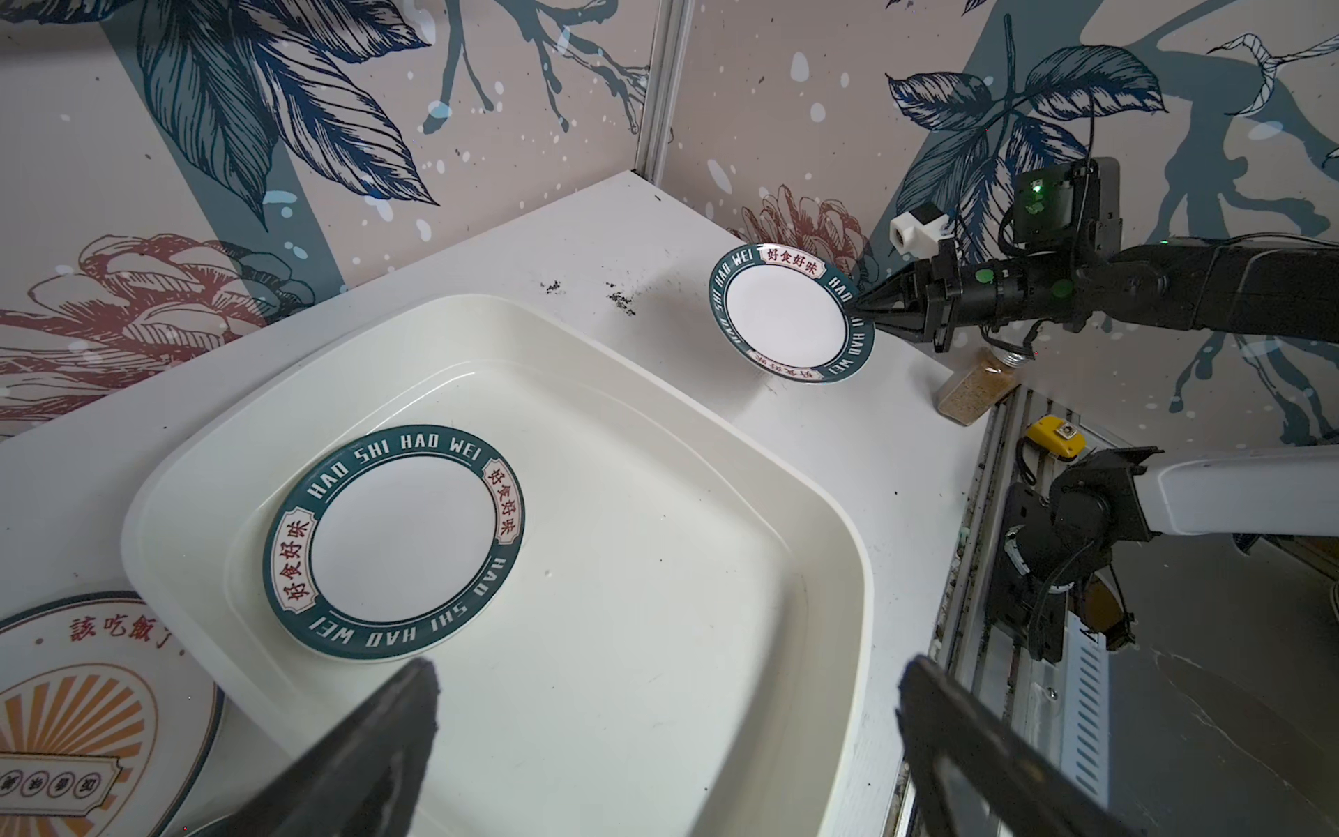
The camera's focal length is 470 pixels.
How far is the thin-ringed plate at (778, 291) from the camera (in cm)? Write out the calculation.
Real span ≈ 17.8 cm
Edge pixels: (712, 274), (870, 352)
Span in the image = √((870 − 712)² + (352 − 274)²) = 176 px
Distance from the camera = focal length × real span / span in the image = 470 × 17.8 / 176 = 47.5 cm
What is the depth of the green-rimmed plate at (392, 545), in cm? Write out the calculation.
Real span ≈ 17.9 cm
Edge pixels: (328, 454), (458, 628)
Span in the image = √((458 − 328)² + (628 − 454)²) = 217 px
Distance from the camera = focal length × real span / span in the image = 470 × 17.9 / 217 = 38.8 cm
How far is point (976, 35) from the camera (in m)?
0.540
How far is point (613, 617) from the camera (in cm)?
39.1
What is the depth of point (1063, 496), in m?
0.439
